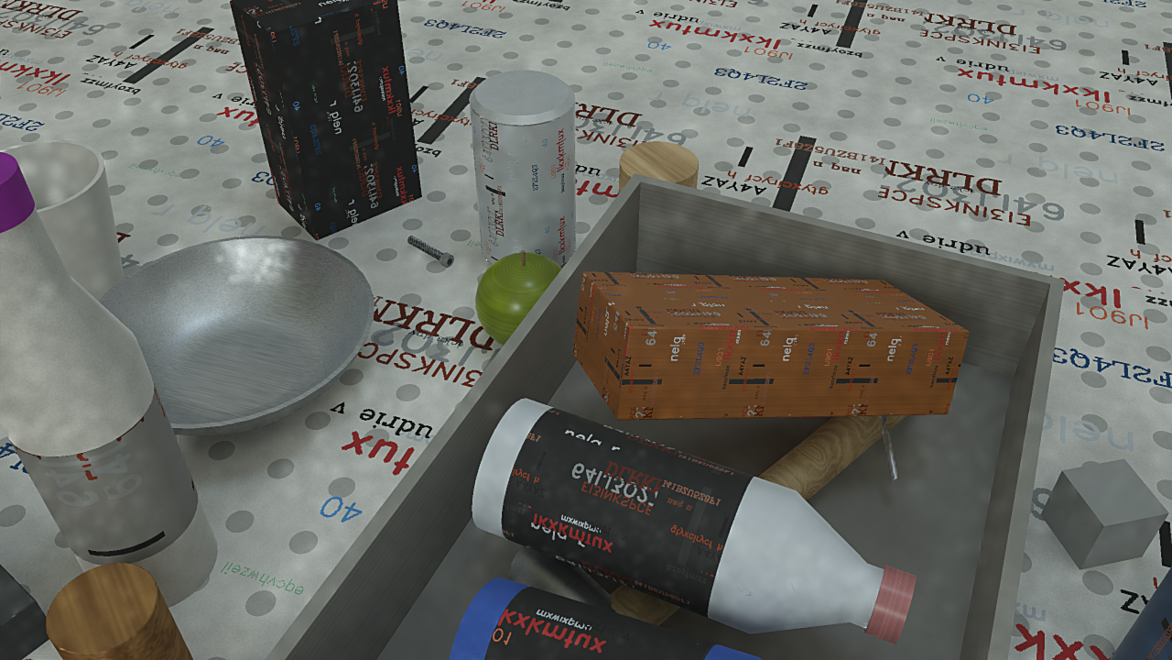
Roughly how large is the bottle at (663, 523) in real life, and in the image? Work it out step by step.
Physical size ≈ 19.1 cm
Edges: (481, 460), (907, 609)
Apparent size = sqrt((907 - 481)^2 + (609 - 460)^2) = 451 px
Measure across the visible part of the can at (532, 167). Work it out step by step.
Physical size ≈ 6.3 cm
Edges: (476, 169), (575, 167)
Apparent size = sqrt((575 - 476)^2 + (169 - 167)^2) = 99 px
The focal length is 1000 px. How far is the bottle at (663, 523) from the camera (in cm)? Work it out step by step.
Depth = focal length * physical size / apparent size = 1000 * 19.1 / 451 = 42.4 cm
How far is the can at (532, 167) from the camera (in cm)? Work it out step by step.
Depth = focal length * physical size / apparent size = 1000 * 6.3 / 99 = 63.6 cm
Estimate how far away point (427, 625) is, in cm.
47.7
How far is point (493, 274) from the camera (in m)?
0.598
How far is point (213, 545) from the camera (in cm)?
50.5
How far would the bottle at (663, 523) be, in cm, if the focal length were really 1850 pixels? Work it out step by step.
Depth = focal length * physical size / apparent size = 1850 * 19.1 / 451 = 78.3 cm
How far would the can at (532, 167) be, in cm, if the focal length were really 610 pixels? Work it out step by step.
Depth = focal length * physical size / apparent size = 610 * 6.3 / 99 = 38.8 cm
